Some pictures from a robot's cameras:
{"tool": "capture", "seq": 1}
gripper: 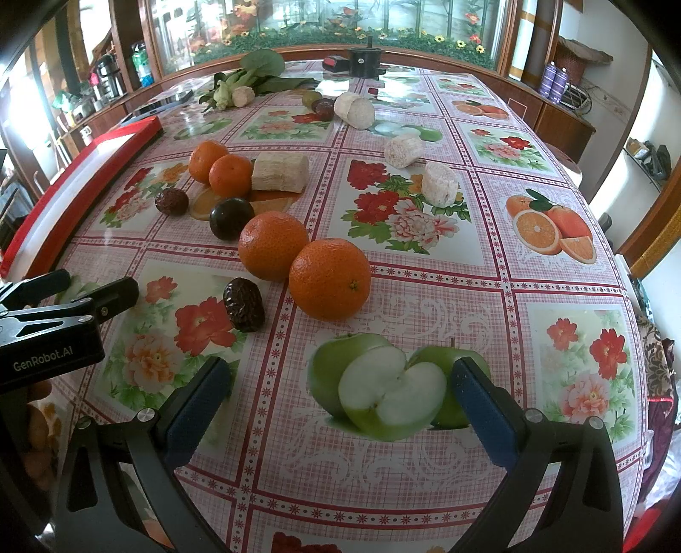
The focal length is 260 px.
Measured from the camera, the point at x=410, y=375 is 11.0 centimetres away.
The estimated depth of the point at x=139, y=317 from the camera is 12.3 centimetres.
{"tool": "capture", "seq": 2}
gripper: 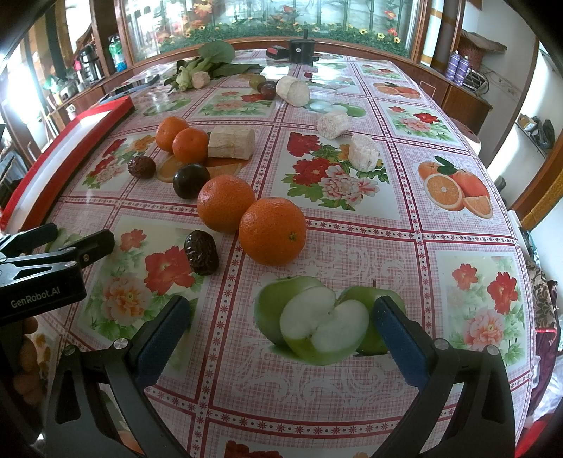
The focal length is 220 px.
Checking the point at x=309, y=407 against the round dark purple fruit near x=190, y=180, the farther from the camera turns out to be the round dark purple fruit near x=190, y=180.
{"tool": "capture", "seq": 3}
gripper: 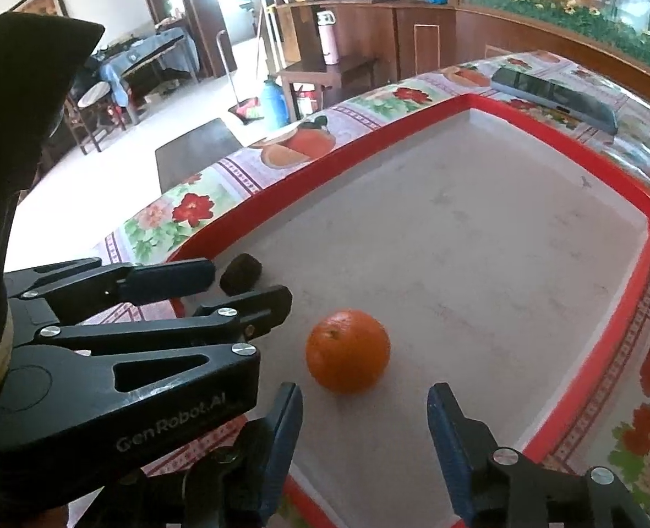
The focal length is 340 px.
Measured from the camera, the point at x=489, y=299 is 16.5 centimetres away.
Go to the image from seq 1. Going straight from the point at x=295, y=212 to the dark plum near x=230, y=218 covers 4.3 centimetres.
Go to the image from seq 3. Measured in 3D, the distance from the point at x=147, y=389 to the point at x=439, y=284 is 15.4 centimetres.
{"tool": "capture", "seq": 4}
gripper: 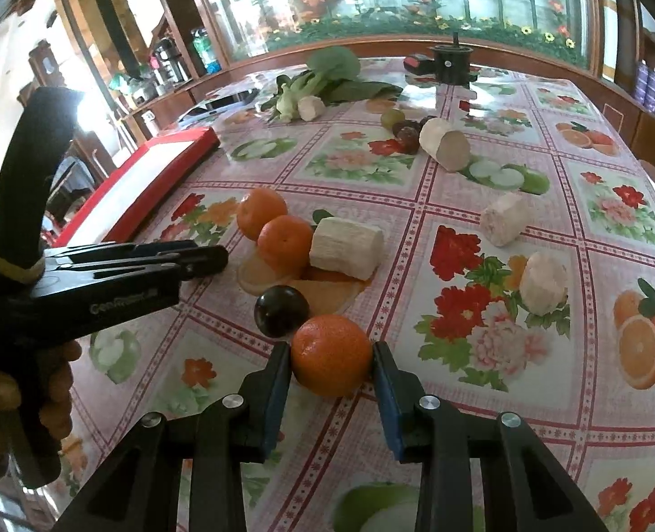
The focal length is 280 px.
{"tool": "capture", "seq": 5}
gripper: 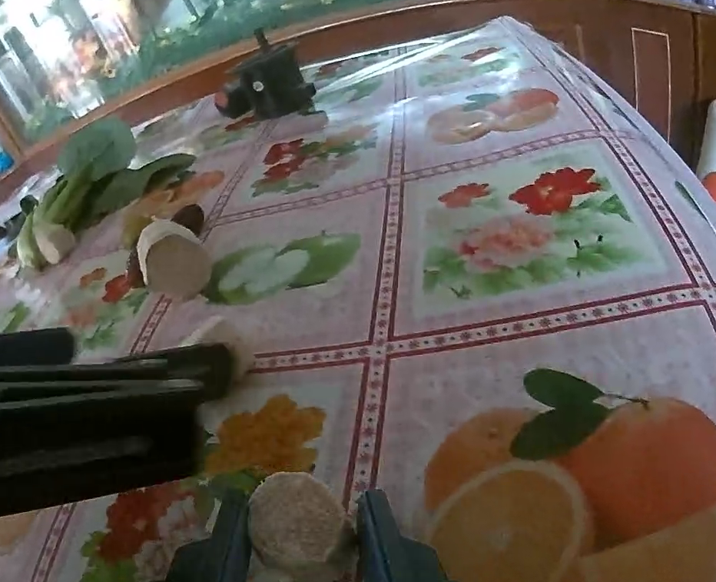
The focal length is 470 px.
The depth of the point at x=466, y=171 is 23.8 centimetres.
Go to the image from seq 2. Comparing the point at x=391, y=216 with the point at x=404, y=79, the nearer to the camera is the point at x=391, y=216.
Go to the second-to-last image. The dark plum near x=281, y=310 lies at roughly 13.3 centimetres from the camera.
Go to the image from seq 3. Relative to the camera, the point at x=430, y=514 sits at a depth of 10.7 centimetres.
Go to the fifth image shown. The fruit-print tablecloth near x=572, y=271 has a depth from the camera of 16.0 centimetres.
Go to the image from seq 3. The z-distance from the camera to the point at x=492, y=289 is 16.9 centimetres.
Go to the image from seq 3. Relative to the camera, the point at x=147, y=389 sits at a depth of 6.3 centimetres.
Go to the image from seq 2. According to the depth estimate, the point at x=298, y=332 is 10.4 centimetres from the camera.
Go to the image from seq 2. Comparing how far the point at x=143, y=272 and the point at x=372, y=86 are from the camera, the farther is the point at x=372, y=86.
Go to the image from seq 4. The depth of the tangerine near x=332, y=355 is 10.2 centimetres.
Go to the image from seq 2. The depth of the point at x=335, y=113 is 18.0 centimetres.
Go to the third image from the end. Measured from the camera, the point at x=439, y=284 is 17.7 centimetres away.
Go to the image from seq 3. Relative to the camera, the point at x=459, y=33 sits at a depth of 105.4 centimetres.
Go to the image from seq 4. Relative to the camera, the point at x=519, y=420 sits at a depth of 5.9 centimetres.
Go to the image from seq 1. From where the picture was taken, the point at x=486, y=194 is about 17.4 centimetres away.
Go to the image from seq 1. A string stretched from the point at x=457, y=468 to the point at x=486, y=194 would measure 18.7 centimetres.
